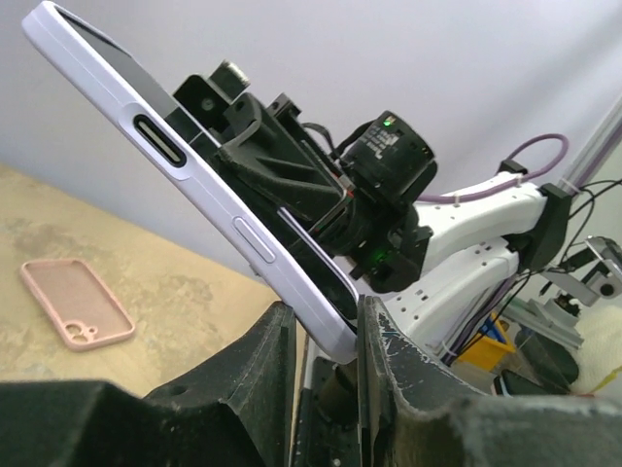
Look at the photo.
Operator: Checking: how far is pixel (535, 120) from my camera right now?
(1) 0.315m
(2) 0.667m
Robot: 2
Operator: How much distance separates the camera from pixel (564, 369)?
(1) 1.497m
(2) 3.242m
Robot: 1
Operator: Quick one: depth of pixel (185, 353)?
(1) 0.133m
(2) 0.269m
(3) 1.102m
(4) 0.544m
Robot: 4
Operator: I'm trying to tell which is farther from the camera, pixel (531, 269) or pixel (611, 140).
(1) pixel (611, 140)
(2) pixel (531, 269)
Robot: 1
